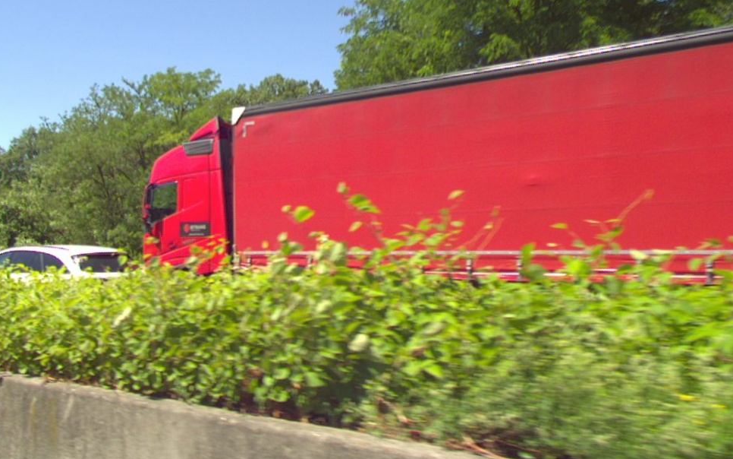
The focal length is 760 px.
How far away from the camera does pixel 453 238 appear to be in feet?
12.5

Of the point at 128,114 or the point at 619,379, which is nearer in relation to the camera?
the point at 619,379

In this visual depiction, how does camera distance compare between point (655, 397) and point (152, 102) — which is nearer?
point (655, 397)

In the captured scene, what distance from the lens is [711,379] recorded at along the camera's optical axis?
2620 millimetres

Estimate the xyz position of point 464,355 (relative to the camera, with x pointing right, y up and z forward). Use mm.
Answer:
(334, -430, 2752)

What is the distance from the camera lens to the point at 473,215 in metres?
3.38

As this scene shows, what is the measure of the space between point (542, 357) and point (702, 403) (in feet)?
1.57

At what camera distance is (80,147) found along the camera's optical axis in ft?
129

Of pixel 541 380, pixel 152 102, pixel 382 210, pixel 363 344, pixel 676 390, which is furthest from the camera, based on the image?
pixel 152 102

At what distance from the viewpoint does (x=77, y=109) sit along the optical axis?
4503 cm

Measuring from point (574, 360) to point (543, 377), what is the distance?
0.36 ft

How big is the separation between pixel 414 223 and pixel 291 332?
765mm

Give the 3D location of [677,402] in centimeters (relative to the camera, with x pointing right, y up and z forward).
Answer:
(90, -50, 240)

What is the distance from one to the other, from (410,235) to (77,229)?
40577 mm

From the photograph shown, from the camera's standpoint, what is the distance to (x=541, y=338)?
2.65m

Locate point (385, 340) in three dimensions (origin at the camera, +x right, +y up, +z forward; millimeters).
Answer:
(59, -395, 2817)

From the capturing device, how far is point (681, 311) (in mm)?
3384

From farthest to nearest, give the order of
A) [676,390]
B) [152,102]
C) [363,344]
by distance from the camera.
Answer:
[152,102], [363,344], [676,390]

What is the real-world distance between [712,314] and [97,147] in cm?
3943

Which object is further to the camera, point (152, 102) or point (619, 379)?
point (152, 102)

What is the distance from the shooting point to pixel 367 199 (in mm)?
3315

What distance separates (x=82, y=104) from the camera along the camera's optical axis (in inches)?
1786

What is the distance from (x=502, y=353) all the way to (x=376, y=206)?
0.90 meters
